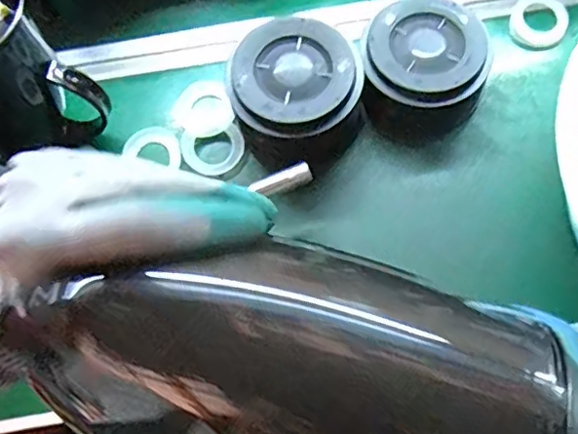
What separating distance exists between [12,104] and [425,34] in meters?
0.387

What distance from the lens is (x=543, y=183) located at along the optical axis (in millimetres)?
562

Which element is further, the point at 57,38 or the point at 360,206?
the point at 57,38

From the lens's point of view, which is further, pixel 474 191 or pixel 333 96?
pixel 474 191

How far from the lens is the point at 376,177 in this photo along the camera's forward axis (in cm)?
57.4

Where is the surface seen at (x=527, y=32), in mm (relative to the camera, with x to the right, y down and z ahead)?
(251, -194, 599)

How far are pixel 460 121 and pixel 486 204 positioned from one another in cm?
8.7

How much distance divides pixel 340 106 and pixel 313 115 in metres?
0.026

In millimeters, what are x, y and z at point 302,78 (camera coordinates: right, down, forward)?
(12, -123, 518)

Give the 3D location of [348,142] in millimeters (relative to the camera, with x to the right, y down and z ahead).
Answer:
(59, -74, 580)

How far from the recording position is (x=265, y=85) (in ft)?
1.697

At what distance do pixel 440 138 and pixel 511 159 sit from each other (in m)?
0.073

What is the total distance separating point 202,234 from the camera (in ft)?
0.740

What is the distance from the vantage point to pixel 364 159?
22.72 inches

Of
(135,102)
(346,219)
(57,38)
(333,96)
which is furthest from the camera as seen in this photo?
(57,38)

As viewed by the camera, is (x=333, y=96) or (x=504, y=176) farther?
(x=504, y=176)

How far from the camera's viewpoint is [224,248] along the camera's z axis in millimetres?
233

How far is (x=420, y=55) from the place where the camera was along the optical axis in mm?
539

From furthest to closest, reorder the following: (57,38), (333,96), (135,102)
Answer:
(57,38) > (135,102) > (333,96)

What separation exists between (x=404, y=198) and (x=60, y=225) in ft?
1.304

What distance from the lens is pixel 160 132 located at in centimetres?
58.3

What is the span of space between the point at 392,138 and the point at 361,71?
90 millimetres

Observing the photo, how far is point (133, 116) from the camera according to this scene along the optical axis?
628 mm
